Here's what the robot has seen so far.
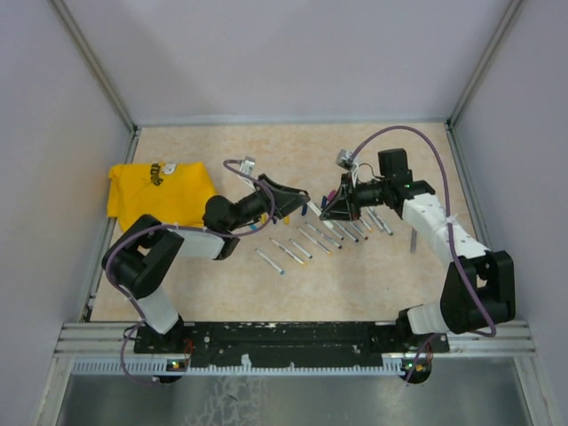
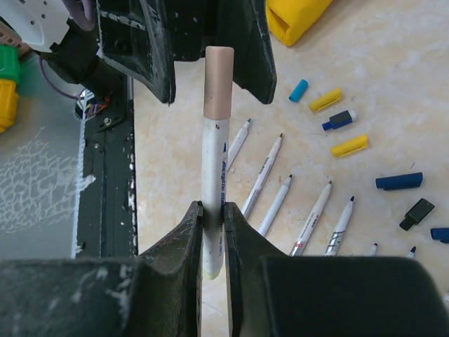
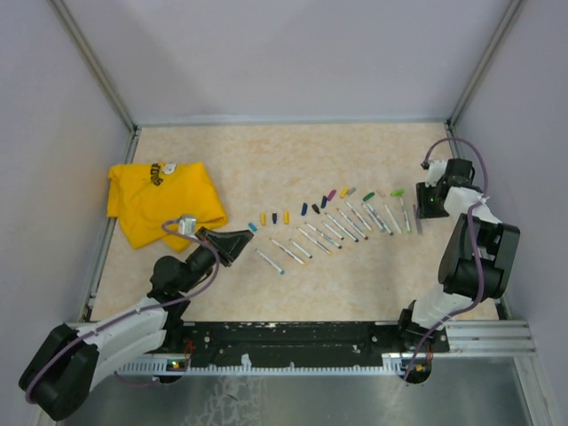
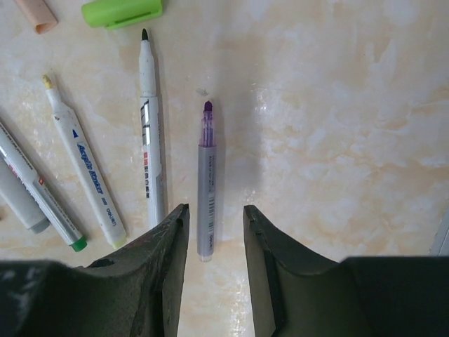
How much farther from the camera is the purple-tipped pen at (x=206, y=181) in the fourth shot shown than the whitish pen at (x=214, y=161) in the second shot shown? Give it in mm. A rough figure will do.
39 mm.

